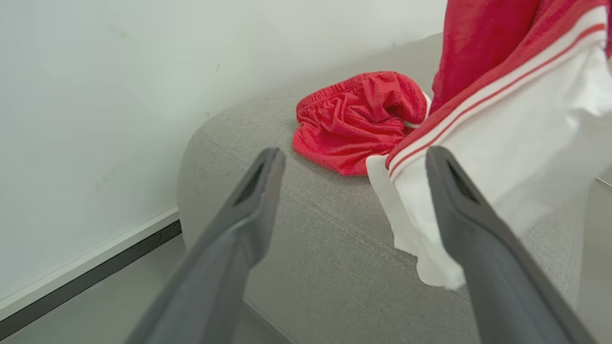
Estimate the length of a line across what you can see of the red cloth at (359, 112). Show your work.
Actual size ≈ 16.2 cm
Opposite edges: (309, 160), (401, 74)
Size in pixels = √((401 − 309)² + (160 − 74)²) = 126 px
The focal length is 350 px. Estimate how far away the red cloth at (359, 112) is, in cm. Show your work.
Distance = focal length × actual size ÷ size in pixels = 350 × 16.2 ÷ 126 = 45.0 cm
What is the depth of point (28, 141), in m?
0.46
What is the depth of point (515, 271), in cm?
6.5
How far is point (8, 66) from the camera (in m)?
0.41
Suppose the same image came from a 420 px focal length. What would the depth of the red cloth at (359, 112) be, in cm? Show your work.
Distance = focal length × actual size ÷ size in pixels = 420 × 16.2 ÷ 126 = 54.0 cm
